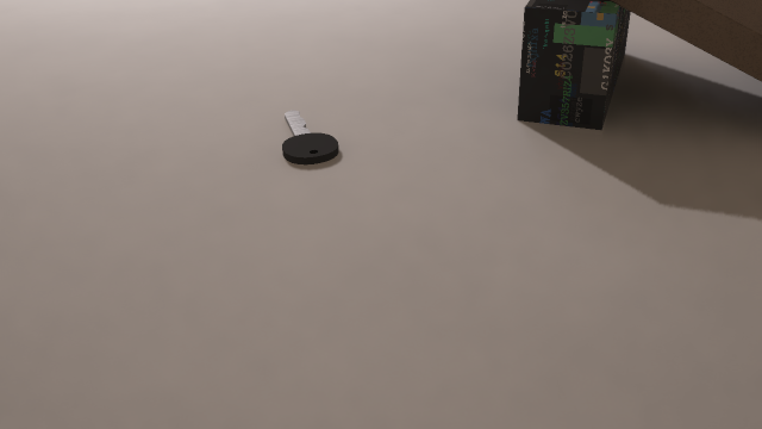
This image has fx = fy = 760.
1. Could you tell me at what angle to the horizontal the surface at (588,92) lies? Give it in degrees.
90
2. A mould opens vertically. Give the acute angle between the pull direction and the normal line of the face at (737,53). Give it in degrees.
90
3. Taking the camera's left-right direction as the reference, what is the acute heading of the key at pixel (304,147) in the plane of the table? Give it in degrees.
82
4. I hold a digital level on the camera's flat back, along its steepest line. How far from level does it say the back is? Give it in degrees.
59
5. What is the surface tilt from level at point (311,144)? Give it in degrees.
1
